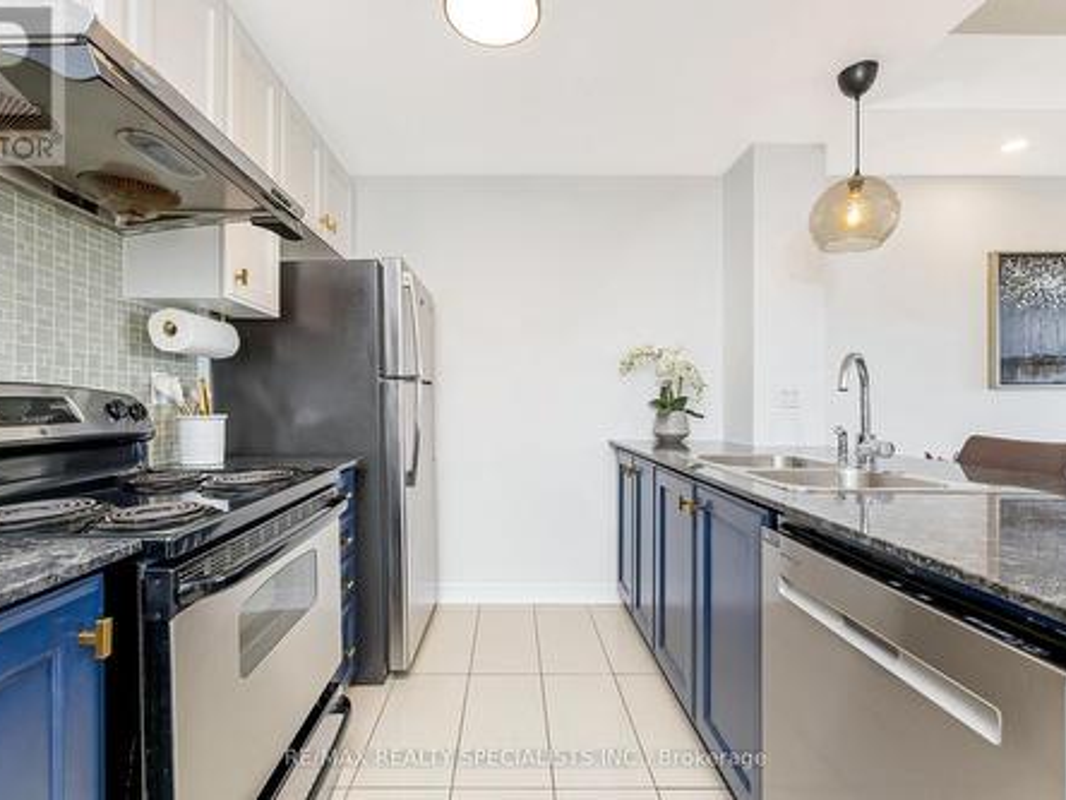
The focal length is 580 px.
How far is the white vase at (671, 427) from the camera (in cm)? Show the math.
Edges: (671, 410), (671, 449)
Physical size ~ 19.9 cm
Apparent size = 449 - 410 = 39 px
Distance = focal length * physical size / apparent size = 580 * 19.9 / 39 = 295.9 cm
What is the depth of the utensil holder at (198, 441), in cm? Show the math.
Edges: (201, 414), (201, 469)
Physical size ~ 17.8 cm
Apparent size = 469 - 414 = 55 px
Distance = focal length * physical size / apparent size = 580 * 17.8 / 55 = 187.7 cm
